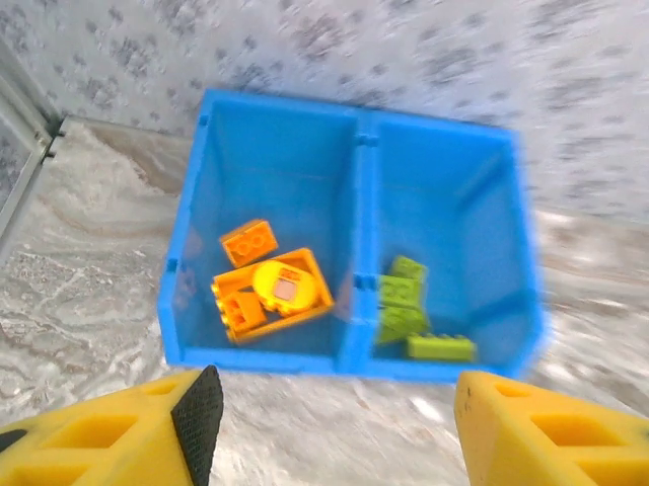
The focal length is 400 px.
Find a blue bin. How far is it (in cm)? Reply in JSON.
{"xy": [265, 358], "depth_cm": 33.4}
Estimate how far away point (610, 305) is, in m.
0.47
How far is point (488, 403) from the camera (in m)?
0.07
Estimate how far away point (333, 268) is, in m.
0.41
